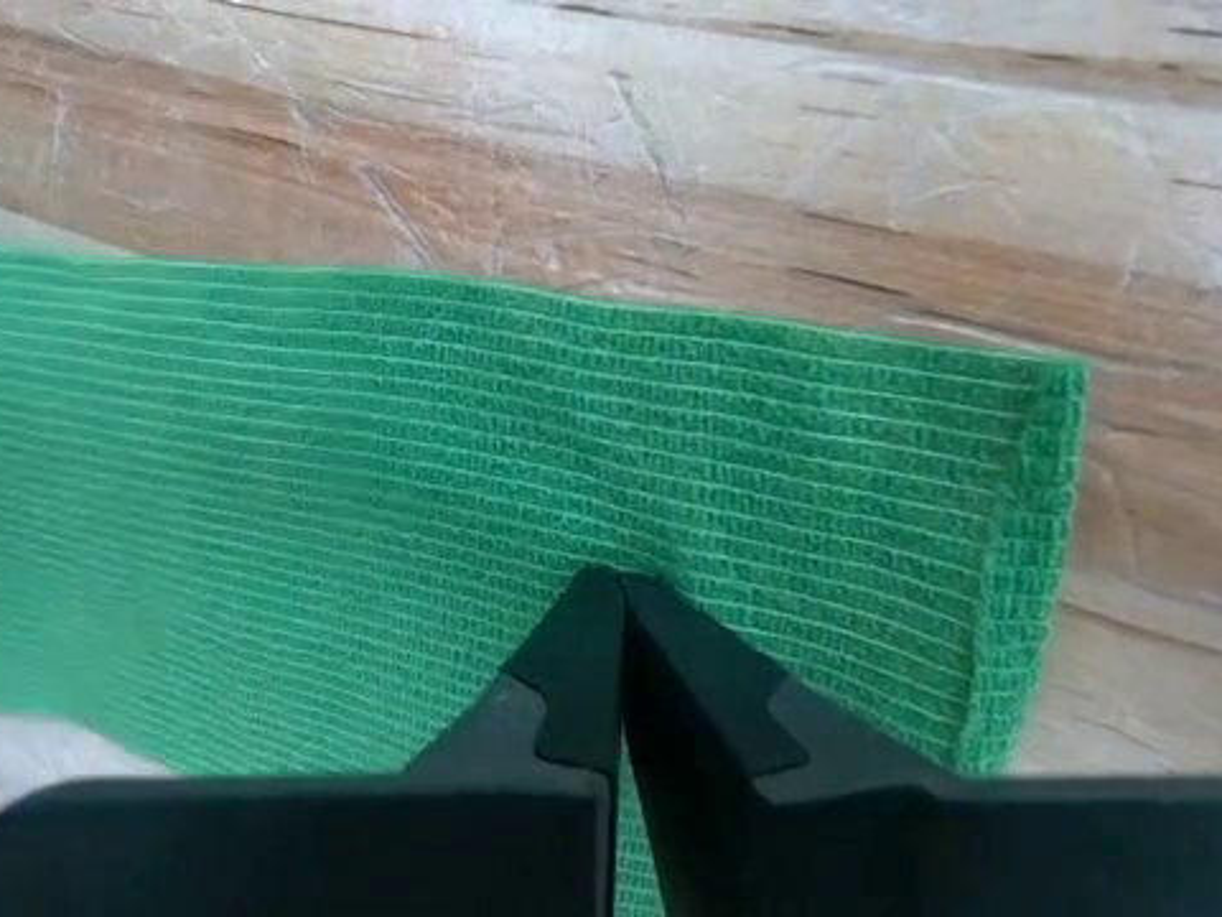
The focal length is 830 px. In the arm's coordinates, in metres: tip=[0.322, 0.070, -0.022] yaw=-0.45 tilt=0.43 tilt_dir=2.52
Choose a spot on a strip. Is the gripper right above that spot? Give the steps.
Strip: pixel (479, 533)
Where the gripper would land: (626, 603)
Error right in the image: about -0.017 m
Error up in the image: about 0.010 m
Image right, in the arm's axes = (cos(yaw), sin(yaw)) = (cos(-0.45), sin(-0.45)) = (0.900, -0.435)
Image up, in the arm's axes = (-sin(yaw), cos(yaw)) = (0.435, 0.900)
Move = error right * image right + error up * image up = -0.017 * (0.900, -0.435) + 0.010 * (0.435, 0.900) = (-0.011, 0.016) m
Target = tip + move = (0.322, 0.070) + (-0.011, 0.016) = (0.311, 0.086) m
Distance to move = sqrt((-0.011)^2 + 0.016^2) = 0.019 m
Lined up (within 0.02 m)? 0.019 < 0.02, so yes
